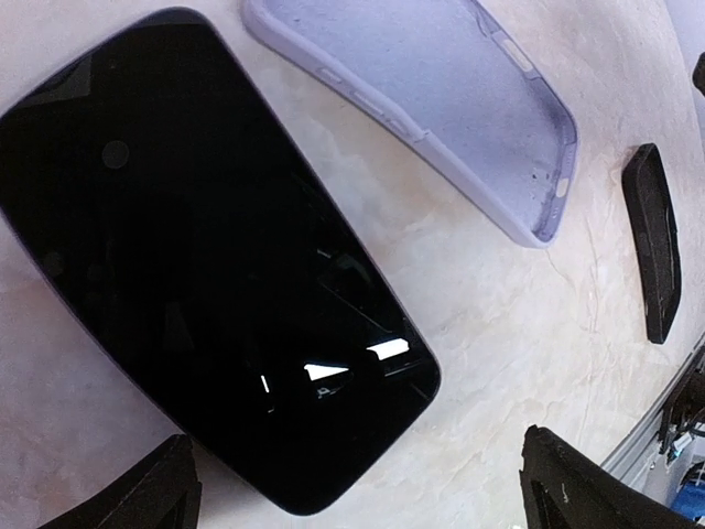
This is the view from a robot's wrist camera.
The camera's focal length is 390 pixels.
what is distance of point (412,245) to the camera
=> I'd say 12.9 centimetres.
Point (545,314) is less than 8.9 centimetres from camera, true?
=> no
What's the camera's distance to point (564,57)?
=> Close to 17.8 centimetres.
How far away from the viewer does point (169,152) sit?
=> Maybe 8.6 centimetres.
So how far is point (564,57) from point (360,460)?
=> Roughly 22.5 centimetres.
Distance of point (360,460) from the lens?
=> Somewhere near 11.4 centimetres.
